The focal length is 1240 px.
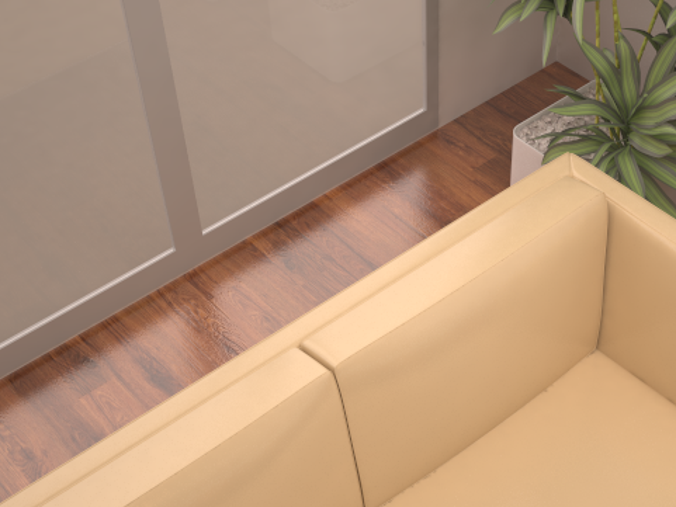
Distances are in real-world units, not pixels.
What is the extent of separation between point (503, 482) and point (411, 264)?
0.54 m

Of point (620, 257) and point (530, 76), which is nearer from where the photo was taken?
point (620, 257)

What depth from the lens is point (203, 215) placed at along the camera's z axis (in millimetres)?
3796

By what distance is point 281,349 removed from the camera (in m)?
2.58

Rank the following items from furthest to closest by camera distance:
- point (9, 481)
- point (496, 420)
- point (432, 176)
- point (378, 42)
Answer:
point (432, 176), point (378, 42), point (9, 481), point (496, 420)

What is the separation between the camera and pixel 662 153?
3212 millimetres

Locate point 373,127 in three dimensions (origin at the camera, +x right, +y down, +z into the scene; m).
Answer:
(0.12, -0.41, 4.09)

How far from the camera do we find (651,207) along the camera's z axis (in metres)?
2.83

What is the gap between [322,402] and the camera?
8.16 ft

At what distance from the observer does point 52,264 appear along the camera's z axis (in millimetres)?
3508

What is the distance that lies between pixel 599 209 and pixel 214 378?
0.97 m

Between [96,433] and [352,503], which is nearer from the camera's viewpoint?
[352,503]

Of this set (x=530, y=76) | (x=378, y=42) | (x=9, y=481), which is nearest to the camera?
(x=9, y=481)

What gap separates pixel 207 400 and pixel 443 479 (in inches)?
25.0

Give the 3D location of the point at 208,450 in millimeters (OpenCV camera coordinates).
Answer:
(-246, 374, 2356)

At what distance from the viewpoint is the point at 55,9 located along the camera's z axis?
3072 millimetres

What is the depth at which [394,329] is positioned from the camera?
255cm

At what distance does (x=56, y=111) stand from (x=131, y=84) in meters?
0.22

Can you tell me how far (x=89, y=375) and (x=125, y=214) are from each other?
0.48 meters

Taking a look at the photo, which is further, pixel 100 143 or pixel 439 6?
pixel 439 6

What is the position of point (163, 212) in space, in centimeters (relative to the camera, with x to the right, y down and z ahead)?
(-51, -12, 368)

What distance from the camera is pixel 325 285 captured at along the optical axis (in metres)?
3.82

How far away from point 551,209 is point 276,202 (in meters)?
1.37
